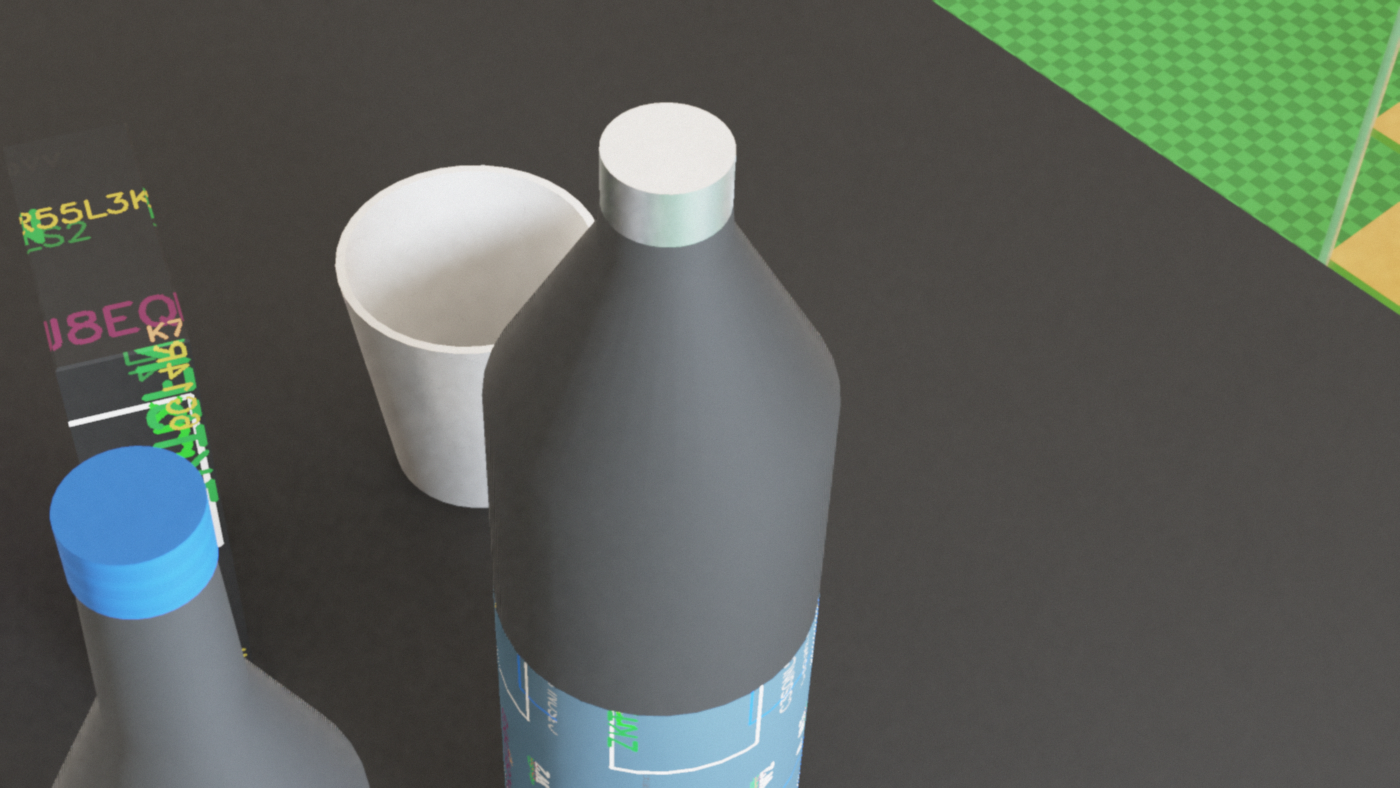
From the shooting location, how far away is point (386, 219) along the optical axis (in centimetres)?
80.7

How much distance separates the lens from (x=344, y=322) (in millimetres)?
894

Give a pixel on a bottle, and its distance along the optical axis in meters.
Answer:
[658, 487], 0.529 meters

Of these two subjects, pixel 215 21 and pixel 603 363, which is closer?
pixel 603 363

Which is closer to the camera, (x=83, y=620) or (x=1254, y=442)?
(x=83, y=620)

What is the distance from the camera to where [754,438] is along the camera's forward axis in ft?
1.746

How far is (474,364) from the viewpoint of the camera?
2.489ft

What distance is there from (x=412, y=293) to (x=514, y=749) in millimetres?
240

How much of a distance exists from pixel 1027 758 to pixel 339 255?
11.35 inches

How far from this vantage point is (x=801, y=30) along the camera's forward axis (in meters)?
1.023

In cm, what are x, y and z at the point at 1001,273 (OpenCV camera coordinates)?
(12.2, -4.9, 92.3)

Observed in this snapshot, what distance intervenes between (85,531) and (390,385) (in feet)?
1.140

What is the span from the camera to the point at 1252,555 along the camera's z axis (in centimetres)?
83.0

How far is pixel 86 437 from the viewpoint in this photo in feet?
2.154

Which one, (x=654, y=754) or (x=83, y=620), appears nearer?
(x=83, y=620)

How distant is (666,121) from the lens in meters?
0.510

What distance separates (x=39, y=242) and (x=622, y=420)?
9.09 inches

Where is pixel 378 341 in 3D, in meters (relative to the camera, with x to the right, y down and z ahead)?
(-0.107, -0.018, 0.766)
